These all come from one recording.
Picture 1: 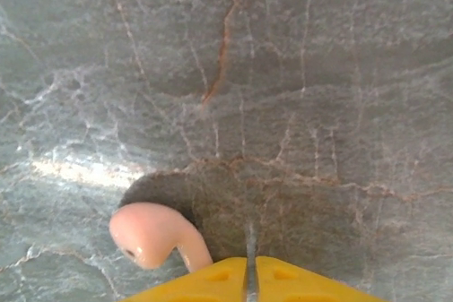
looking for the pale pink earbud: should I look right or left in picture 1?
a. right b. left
b. left
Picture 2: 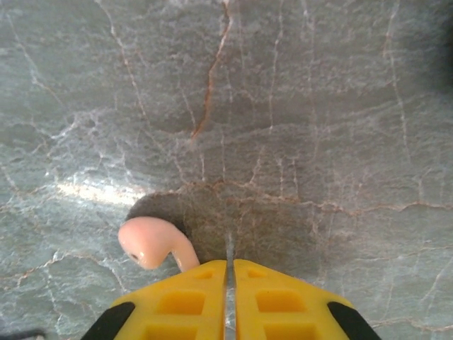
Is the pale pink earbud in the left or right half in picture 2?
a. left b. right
a. left
